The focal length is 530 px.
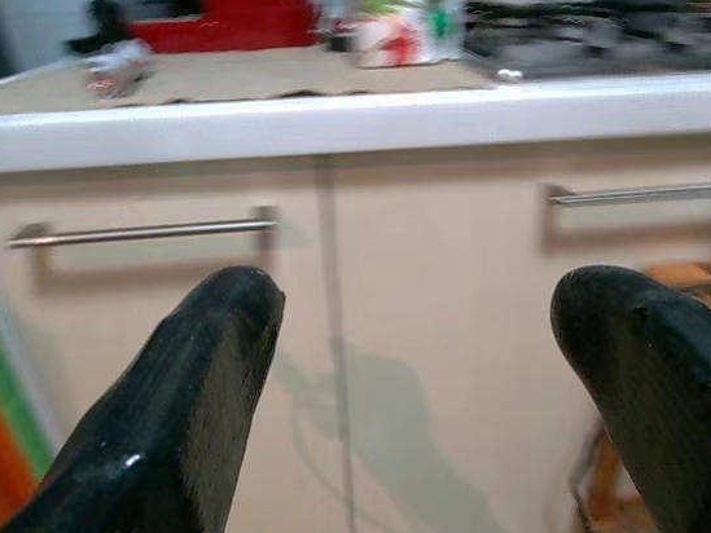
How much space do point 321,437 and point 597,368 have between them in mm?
520

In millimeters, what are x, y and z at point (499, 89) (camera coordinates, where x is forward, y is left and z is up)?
(414, -116, 143)

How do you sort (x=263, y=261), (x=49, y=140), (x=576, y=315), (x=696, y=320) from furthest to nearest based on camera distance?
(x=263, y=261)
(x=49, y=140)
(x=576, y=315)
(x=696, y=320)

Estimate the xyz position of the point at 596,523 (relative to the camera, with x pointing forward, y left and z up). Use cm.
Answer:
(62.1, -28.8, -30.7)

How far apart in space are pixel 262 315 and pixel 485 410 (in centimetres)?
52.4

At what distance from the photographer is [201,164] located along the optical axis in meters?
0.406

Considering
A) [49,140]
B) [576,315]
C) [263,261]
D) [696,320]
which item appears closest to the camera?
[696,320]

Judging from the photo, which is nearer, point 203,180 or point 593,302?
point 593,302

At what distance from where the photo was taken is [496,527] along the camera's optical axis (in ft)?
2.237

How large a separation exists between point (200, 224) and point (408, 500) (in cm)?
43.1

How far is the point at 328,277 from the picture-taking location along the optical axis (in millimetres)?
472

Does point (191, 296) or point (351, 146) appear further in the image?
point (351, 146)

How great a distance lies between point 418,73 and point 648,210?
0.794ft

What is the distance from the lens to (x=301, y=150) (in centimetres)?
39.7

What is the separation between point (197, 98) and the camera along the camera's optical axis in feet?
1.358

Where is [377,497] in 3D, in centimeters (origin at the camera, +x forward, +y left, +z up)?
(63.2, -2.7, -27.6)

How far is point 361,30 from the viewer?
0.497 m

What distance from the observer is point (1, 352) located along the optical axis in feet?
1.610

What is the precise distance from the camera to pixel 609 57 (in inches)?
17.46

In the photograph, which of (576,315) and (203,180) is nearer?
(576,315)

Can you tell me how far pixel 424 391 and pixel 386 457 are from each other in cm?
10.3

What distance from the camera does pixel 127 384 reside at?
0.212 feet

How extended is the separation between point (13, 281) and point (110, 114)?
17.7 cm
